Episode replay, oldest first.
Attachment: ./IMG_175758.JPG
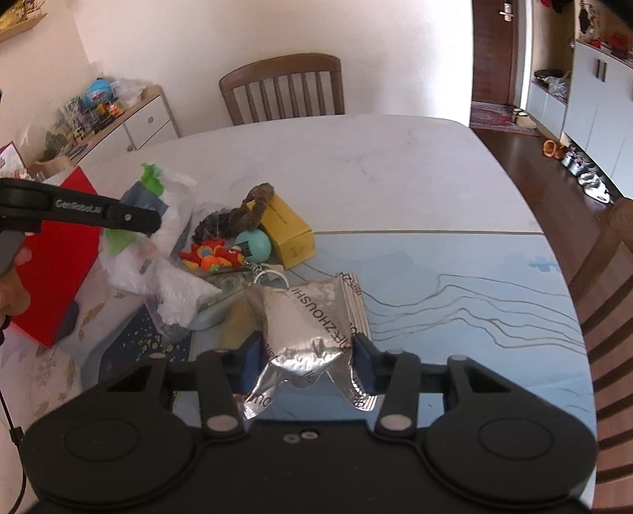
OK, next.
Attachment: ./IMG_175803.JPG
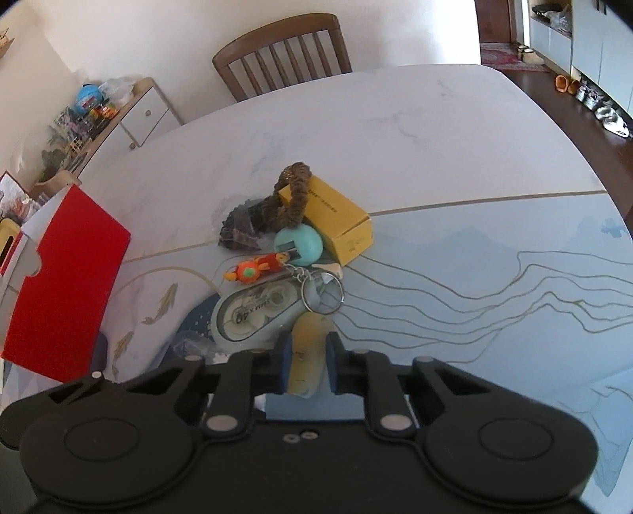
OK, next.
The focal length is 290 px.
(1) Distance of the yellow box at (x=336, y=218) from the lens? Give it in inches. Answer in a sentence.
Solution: The range from the camera to the yellow box at (x=336, y=218) is 7 inches.
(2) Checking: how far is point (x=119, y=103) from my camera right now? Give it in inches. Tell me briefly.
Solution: The depth of point (x=119, y=103) is 33 inches.
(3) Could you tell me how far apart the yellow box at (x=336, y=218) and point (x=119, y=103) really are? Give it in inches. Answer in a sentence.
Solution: As the crow flies, the yellow box at (x=336, y=218) to point (x=119, y=103) is 47 inches.
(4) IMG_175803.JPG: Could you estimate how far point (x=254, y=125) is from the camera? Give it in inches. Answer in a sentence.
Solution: The estimated depth of point (x=254, y=125) from the camera is 14 inches.
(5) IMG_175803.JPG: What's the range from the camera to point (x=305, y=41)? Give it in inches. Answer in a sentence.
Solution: From where the picture was taken, point (x=305, y=41) is about 31 inches away.
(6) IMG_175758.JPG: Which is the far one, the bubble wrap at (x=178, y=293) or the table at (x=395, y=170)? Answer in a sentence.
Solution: When the bubble wrap at (x=178, y=293) and the table at (x=395, y=170) are compared by camera distance, the farther is the table.
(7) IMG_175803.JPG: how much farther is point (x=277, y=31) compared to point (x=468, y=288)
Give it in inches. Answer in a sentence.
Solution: Compared with point (x=468, y=288), point (x=277, y=31) is farther from the lens by 22 inches.
